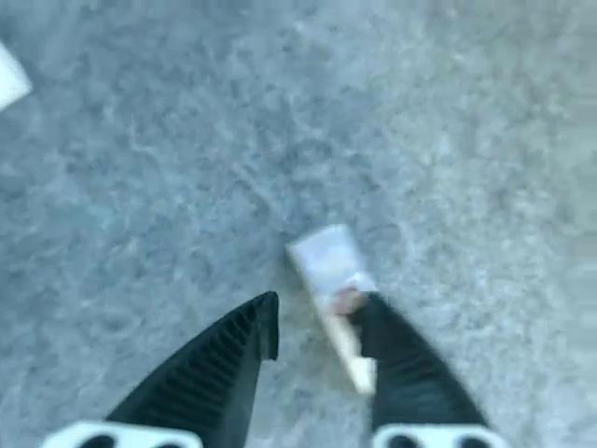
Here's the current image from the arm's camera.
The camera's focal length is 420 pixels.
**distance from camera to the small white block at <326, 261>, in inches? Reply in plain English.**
Looking through the camera, the small white block at <326, 261> is about 4.9 inches away.

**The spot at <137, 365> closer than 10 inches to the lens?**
yes

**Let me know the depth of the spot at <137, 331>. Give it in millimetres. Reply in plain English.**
In camera coordinates, the spot at <137, 331> has a depth of 125 millimetres.

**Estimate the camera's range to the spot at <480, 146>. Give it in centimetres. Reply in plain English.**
The distance between the lens and the spot at <480, 146> is 14.0 centimetres.

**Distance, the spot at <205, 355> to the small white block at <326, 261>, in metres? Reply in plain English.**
Measured in 3D, the distance from the spot at <205, 355> to the small white block at <326, 261> is 0.044 metres.

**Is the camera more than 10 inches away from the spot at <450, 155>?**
no

